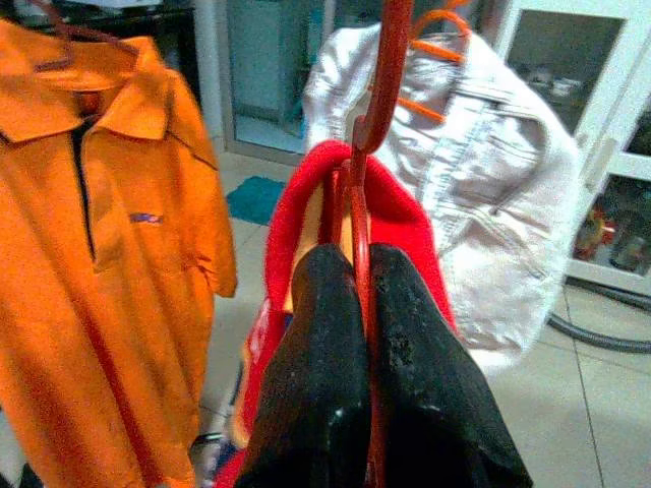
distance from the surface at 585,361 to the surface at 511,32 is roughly eighty-three centimetres
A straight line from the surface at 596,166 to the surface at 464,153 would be ninety centimetres long.
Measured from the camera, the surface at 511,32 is ninety-nine centimetres away.
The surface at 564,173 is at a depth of thirty-four centimetres.
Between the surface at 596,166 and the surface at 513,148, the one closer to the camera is the surface at 513,148.
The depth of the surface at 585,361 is one hundred four centimetres.
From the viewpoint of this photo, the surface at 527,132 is thirty-six centimetres away.
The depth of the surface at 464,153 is thirty-nine centimetres.
